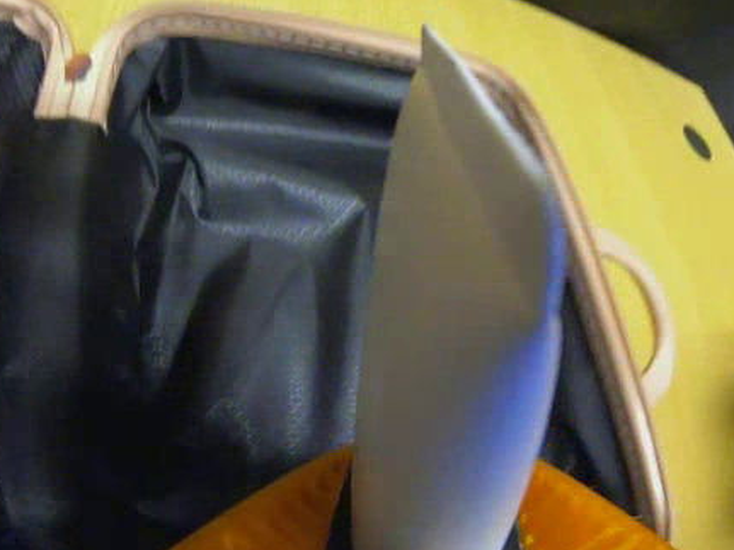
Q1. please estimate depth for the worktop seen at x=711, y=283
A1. About 422 mm.

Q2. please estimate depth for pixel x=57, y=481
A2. About 133 mm.

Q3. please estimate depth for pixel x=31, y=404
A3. About 134 mm.

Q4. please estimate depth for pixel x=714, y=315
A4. About 403 mm.

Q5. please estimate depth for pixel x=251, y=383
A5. About 207 mm.

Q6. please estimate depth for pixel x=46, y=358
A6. About 141 mm.

